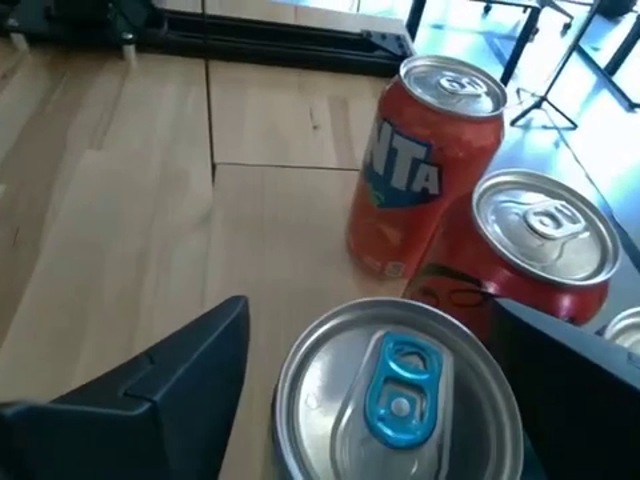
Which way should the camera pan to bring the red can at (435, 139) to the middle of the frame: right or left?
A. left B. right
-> B. right
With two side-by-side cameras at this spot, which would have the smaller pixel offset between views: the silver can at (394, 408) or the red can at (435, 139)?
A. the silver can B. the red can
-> B. the red can
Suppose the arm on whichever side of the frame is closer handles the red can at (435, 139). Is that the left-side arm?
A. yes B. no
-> B. no
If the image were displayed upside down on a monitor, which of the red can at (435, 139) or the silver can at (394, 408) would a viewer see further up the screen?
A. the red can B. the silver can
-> B. the silver can
